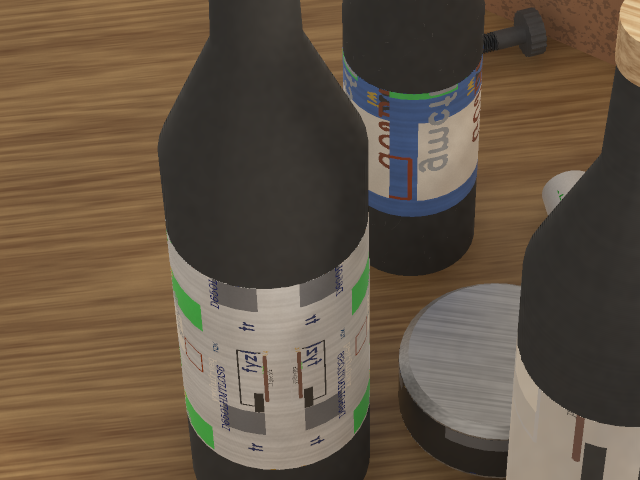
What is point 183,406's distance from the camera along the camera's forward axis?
2.957ft

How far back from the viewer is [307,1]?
1079 mm

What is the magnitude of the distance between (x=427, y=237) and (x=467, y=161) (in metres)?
0.042

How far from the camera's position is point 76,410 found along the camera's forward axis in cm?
90.1

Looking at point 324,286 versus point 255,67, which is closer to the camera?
point 255,67

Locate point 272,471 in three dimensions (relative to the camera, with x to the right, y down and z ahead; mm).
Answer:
(-19, 93, 829)

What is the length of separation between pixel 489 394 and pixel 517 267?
0.357ft

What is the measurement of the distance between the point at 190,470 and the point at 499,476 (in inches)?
5.14

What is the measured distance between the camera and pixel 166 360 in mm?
919

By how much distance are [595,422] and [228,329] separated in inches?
5.74

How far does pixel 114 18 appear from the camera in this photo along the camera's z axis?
1.073m

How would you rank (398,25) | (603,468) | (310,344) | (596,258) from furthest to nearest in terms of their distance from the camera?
(398,25) > (310,344) > (603,468) > (596,258)

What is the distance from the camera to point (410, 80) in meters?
0.859

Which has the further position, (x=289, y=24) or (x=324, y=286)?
(x=324, y=286)

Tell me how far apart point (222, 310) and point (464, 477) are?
0.541 ft

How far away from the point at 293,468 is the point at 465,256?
0.172 meters

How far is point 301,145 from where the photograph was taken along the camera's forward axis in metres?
0.713

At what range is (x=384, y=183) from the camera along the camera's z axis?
2.978ft

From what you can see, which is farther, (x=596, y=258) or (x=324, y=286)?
(x=324, y=286)

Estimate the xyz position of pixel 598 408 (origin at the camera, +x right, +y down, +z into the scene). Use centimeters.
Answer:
(9.4, 5.7, 69.8)

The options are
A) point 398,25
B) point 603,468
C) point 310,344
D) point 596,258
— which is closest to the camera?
point 596,258

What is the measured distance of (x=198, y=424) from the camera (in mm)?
833

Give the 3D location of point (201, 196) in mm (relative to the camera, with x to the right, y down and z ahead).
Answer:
(-41, -15, 723)
